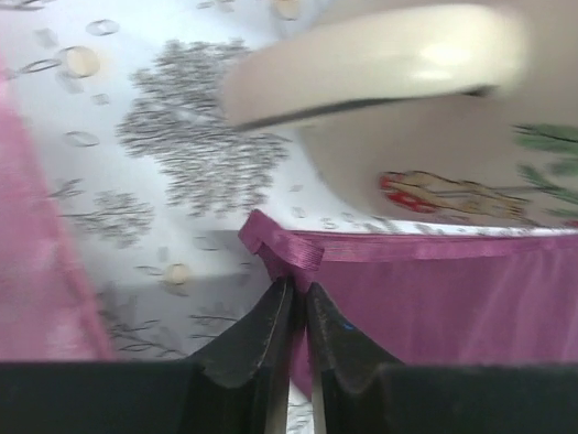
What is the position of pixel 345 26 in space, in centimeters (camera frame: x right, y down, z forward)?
(1.1, -3.5, 8.2)

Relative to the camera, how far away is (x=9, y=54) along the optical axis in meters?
0.123

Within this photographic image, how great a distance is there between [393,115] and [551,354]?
0.233 metres

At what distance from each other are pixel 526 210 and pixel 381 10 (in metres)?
0.071

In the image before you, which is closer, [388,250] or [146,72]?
[146,72]

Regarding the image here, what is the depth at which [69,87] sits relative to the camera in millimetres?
131

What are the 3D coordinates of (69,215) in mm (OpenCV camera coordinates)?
(-66, 0, 131)

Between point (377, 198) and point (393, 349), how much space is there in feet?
0.256

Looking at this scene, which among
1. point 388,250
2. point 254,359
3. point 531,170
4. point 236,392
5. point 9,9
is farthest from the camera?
point 388,250

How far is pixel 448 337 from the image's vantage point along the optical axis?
0.215 meters

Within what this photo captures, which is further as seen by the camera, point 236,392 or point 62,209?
point 62,209

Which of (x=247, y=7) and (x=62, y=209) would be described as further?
(x=247, y=7)

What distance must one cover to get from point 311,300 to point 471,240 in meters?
0.134

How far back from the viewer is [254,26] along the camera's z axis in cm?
16.1

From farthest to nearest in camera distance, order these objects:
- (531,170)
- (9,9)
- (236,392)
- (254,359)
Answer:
(9,9), (531,170), (254,359), (236,392)

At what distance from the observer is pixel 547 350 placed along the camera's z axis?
264 millimetres

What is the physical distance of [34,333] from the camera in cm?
11.5

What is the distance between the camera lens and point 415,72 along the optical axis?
0.259 feet

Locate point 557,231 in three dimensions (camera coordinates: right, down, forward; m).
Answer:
(0.172, 0.009, 0.268)

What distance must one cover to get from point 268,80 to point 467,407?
0.234ft

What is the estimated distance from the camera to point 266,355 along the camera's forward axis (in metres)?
0.084

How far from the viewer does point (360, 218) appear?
0.616 ft
